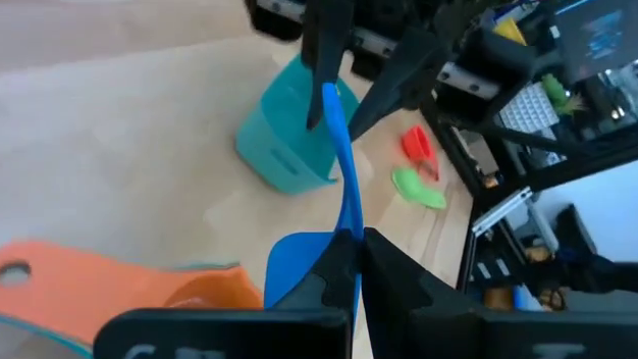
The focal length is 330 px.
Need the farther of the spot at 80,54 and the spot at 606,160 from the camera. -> the spot at 606,160
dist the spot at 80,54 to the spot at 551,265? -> 930 millimetres
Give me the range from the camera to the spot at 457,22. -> 190 millimetres
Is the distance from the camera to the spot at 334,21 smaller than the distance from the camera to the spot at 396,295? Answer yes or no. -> no
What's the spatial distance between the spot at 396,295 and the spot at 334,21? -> 170 millimetres
